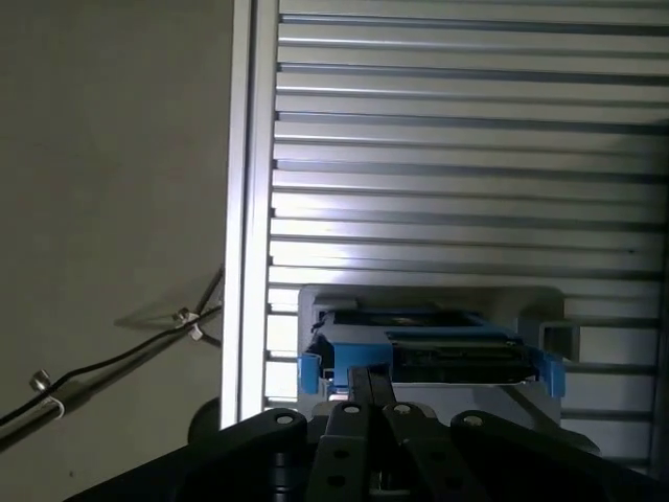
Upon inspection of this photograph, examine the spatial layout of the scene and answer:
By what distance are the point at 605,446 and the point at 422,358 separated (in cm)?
26.5

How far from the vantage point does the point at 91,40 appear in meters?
1.167

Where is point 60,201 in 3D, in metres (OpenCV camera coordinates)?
(-0.805, -0.163, 1.204)

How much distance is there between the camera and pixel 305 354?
0.188 meters

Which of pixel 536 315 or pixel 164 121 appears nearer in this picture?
pixel 536 315

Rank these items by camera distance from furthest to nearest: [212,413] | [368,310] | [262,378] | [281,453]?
[212,413] > [262,378] > [368,310] > [281,453]

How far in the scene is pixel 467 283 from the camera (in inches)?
13.51

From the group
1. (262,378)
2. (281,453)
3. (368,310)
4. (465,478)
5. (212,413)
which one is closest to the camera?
(465,478)

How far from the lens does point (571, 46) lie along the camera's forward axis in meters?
0.336

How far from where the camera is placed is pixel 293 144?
1.132ft

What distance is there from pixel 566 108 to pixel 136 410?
127.4cm

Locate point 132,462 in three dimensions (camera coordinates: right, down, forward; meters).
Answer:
(-0.587, 0.600, 1.193)

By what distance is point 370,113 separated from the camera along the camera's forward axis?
343mm

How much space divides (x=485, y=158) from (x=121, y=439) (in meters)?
1.286

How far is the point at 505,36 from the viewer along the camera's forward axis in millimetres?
337

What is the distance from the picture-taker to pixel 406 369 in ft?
0.623

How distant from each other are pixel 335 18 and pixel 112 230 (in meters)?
1.069

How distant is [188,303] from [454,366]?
1.090 meters

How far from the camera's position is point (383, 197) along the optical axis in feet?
1.128

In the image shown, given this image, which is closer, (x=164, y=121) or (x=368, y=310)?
(x=368, y=310)

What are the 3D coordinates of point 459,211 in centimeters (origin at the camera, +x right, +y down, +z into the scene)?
(10.4, -3.7, 34.2)

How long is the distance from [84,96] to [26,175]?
11.50 inches
